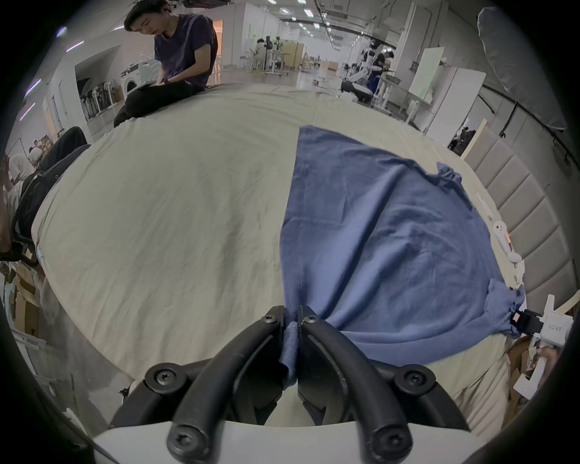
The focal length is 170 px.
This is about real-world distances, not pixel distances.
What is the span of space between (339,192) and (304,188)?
0.173 ft

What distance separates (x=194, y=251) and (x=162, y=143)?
0.308 meters

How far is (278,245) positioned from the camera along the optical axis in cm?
18.8

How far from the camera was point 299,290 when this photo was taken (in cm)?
15.5

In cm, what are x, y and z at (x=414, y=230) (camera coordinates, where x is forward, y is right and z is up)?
(23.2, 20.1, 0.3)

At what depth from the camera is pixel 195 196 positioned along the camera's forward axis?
0.211 m

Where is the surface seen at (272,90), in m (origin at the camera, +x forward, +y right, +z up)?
(0.601, -0.082, 0.646)

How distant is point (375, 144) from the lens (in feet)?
1.316

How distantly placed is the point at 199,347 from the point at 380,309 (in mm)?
185

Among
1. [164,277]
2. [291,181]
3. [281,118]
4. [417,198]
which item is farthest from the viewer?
[281,118]

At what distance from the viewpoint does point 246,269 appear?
168mm

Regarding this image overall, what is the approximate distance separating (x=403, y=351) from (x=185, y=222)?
287 mm

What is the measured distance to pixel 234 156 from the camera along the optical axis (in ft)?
0.884

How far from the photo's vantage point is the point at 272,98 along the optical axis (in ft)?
1.697

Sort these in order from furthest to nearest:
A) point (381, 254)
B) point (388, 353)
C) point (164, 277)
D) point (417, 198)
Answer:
point (417, 198) → point (381, 254) → point (164, 277) → point (388, 353)

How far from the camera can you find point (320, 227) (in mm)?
208

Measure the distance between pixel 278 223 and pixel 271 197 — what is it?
44 mm

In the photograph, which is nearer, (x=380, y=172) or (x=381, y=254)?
(x=381, y=254)

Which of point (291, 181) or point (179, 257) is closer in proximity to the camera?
point (179, 257)

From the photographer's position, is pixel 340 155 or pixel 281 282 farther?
pixel 340 155

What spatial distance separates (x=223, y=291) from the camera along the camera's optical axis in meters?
0.152

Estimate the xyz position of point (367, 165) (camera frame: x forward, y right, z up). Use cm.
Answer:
(30.7, 15.4, 13.5)

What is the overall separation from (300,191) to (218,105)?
479 millimetres
